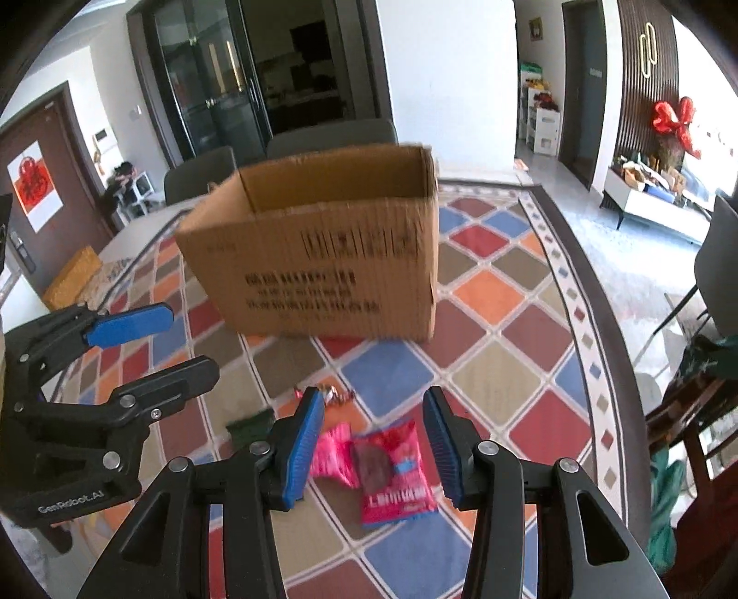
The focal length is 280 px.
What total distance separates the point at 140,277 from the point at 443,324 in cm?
62.3

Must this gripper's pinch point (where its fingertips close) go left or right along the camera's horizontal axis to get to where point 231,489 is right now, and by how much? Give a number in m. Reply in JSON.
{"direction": "left", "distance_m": 0.038}

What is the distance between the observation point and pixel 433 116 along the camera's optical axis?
1053mm

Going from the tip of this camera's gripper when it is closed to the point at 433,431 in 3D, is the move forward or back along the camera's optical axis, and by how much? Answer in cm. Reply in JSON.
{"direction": "back", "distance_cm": 2.8}

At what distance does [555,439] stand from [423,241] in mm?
198

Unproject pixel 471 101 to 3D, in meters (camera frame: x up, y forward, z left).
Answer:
(0.978, 0.955, -0.446)

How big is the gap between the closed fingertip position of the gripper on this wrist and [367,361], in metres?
0.14

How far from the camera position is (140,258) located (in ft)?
1.75

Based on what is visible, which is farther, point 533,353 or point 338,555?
point 533,353

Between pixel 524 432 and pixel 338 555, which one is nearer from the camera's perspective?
pixel 338 555

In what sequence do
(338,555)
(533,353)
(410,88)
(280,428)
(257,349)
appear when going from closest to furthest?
(280,428), (338,555), (533,353), (257,349), (410,88)

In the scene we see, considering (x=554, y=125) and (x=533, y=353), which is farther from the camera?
(x=554, y=125)

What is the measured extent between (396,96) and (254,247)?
1255mm

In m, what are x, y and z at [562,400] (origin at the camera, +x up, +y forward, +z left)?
(-0.076, 0.212, -0.174)

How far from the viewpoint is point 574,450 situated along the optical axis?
18.0 centimetres

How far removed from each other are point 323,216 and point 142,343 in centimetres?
37.9

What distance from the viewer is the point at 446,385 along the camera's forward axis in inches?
9.61

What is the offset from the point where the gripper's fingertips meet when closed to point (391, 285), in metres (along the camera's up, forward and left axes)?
(0.061, 0.089, -0.013)

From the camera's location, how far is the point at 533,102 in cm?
221.9

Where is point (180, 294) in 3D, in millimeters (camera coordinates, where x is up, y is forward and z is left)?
(39, 395, 322)

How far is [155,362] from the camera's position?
30.7cm

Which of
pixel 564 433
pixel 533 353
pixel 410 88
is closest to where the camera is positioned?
pixel 564 433

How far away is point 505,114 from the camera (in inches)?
37.77

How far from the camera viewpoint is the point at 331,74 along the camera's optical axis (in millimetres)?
2366

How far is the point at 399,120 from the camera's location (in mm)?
1097

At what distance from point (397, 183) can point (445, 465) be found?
11.19 inches

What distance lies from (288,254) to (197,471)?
0.17 meters
